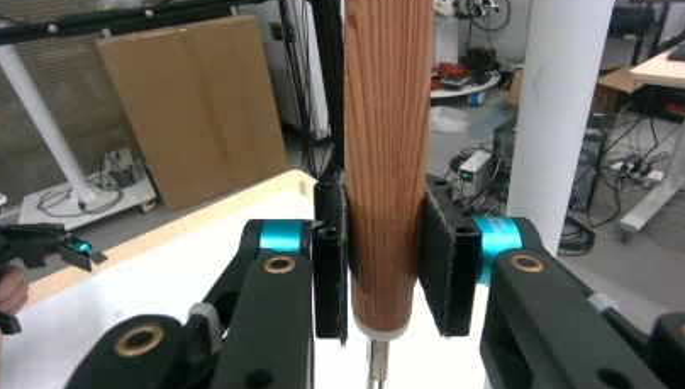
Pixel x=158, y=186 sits 1.92 m from the camera.
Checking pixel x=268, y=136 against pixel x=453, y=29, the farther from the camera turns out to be pixel x=453, y=29.
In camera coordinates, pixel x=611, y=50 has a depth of 2.52 m.
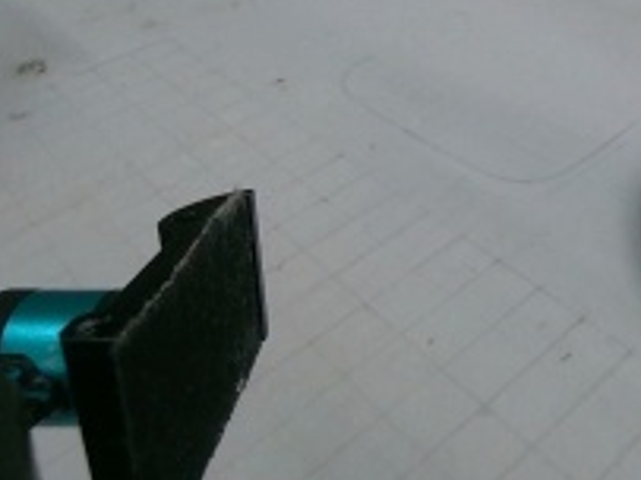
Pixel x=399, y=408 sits 0.21 m from the camera.
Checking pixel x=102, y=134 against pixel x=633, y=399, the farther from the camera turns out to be pixel x=102, y=134.
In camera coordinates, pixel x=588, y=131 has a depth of 0.29 m.
